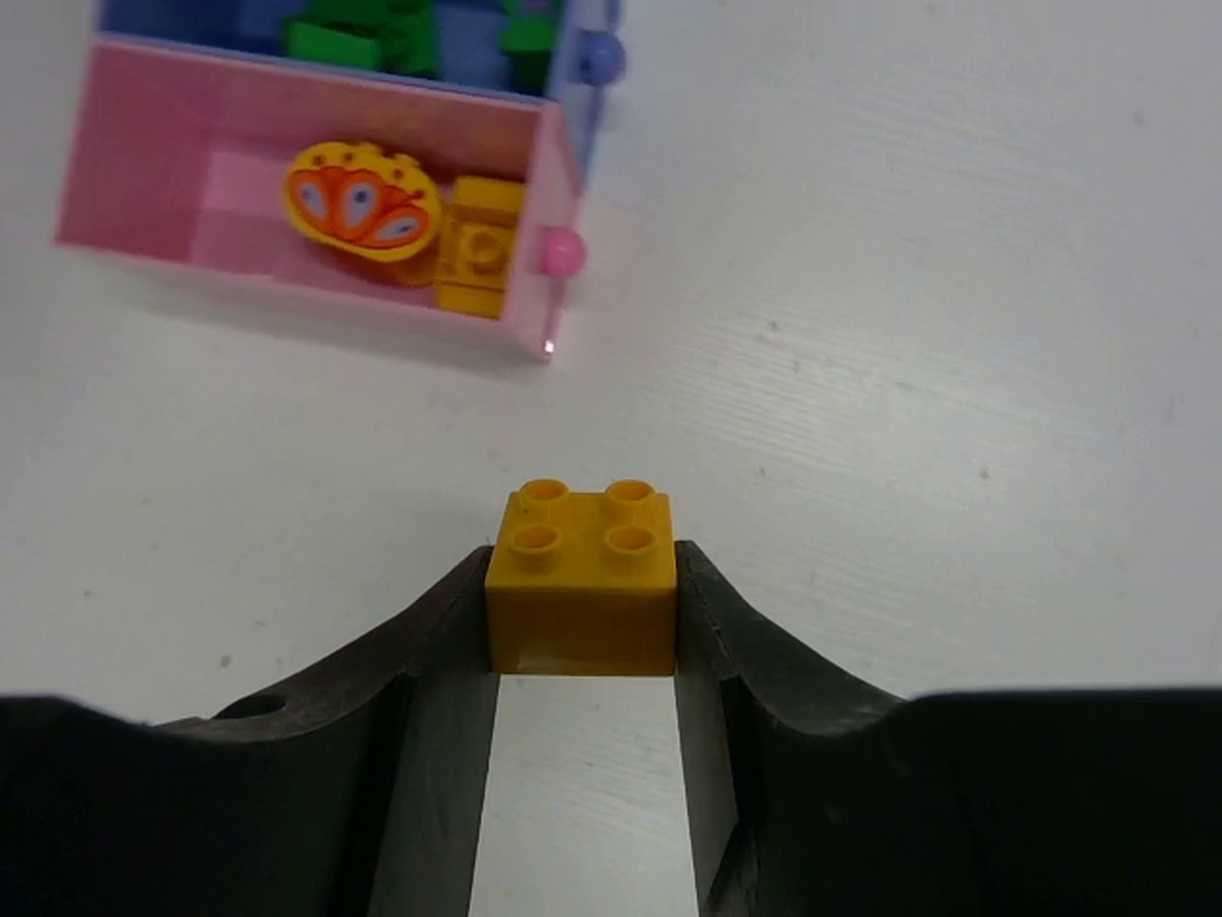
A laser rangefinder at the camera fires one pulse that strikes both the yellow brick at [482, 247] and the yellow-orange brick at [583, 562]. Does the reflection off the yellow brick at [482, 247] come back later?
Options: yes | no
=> yes
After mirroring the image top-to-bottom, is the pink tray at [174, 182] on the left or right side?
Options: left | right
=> left
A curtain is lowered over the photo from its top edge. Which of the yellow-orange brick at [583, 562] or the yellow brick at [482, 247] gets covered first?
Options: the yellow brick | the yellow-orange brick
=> the yellow brick
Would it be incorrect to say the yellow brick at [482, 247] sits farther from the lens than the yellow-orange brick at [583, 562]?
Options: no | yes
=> no
